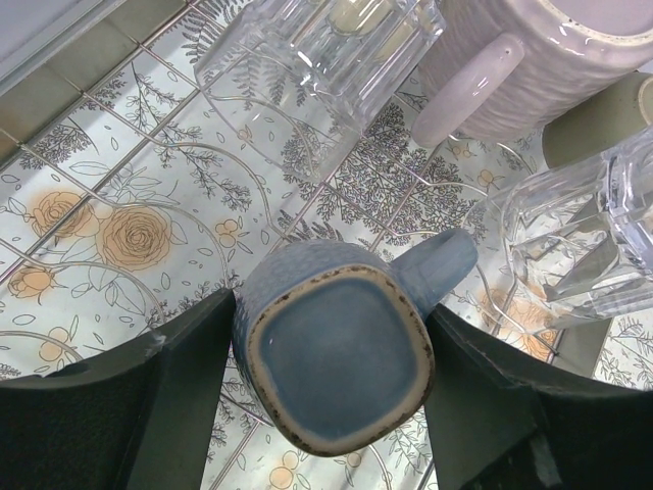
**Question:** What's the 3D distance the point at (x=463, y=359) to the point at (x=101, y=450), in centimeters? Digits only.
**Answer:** 7.1

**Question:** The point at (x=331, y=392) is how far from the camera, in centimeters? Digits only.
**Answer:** 9.7

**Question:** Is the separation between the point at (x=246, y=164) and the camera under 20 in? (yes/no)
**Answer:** Yes.

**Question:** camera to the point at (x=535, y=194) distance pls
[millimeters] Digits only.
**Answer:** 183

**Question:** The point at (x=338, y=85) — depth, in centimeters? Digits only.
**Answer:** 17.5

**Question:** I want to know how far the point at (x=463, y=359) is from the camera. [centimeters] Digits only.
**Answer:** 8.7

